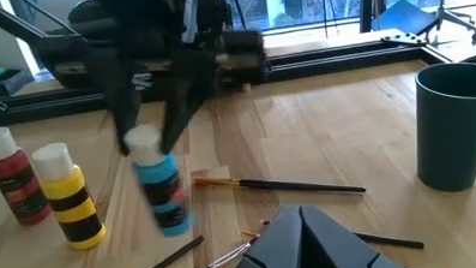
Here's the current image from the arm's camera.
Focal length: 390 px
Operator: Measure the width of the yellow bottle at (61,176) from the image.
Robot: 3.0 centimeters
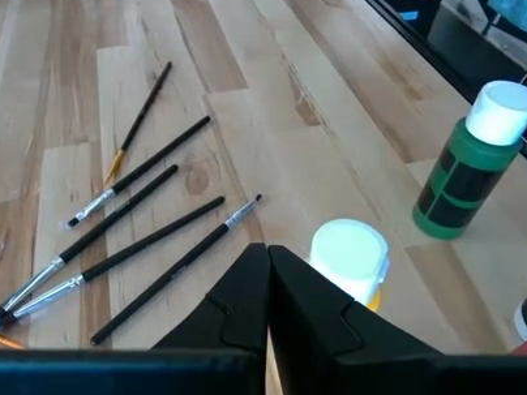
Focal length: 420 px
Operator: Measure the width of the green bottle at (481,147) from the image.
Robot: 3.3 centimeters
